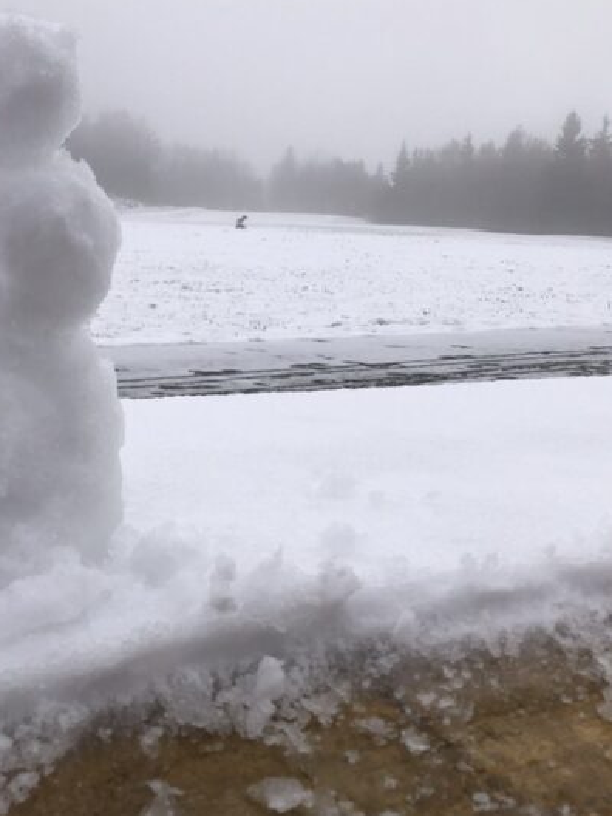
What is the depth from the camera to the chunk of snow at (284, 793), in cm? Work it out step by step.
Edge pixels: (249, 794), (313, 794)
Real size parallel to the image plane ~ 13.9 cm
Size in pixels = 313 - 249 = 64 px
Focal length ~ 740 px
Depth = focal length * real size / size in pixels = 740 * 13.9 / 64 = 160.7 cm
